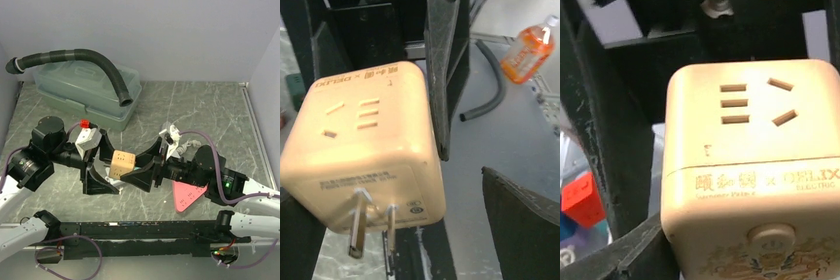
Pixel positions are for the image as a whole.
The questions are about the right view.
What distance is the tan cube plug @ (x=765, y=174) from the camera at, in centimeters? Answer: 10.8 centimeters
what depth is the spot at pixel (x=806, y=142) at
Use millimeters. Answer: 113 millimeters
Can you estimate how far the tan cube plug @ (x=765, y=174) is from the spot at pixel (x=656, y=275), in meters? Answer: 0.040 meters
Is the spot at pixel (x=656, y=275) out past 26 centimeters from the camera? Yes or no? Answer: no
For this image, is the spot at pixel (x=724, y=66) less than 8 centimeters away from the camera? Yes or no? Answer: no
